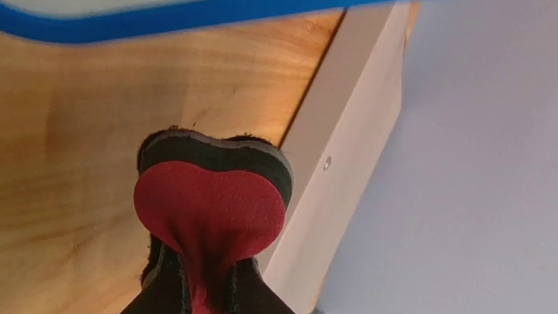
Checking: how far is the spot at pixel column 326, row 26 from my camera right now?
267 mm
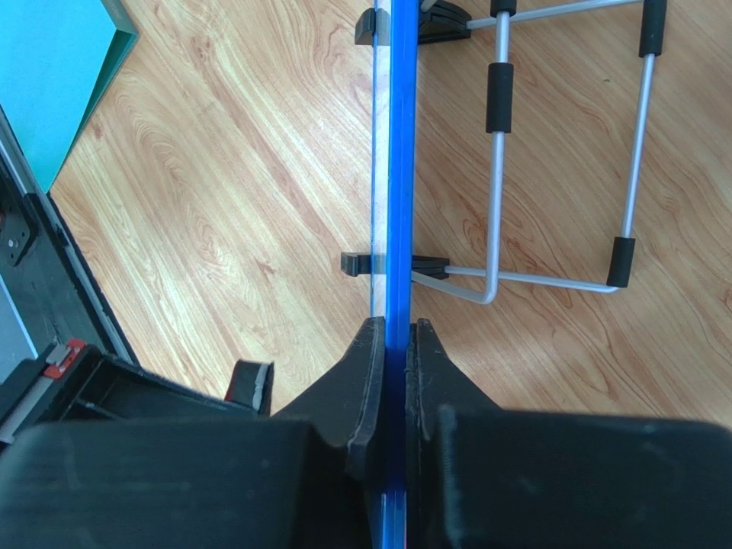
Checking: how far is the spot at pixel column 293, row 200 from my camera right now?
385 mm
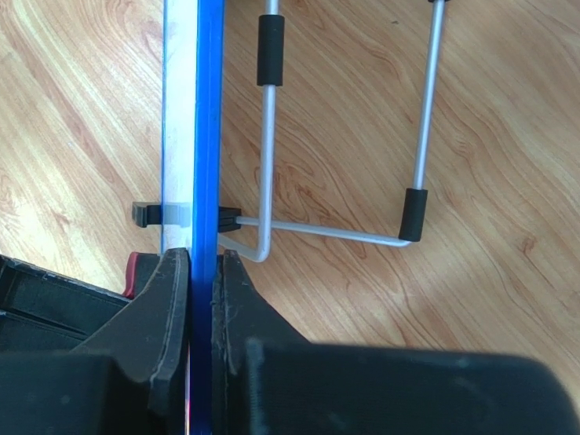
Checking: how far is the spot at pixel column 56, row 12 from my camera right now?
364 mm
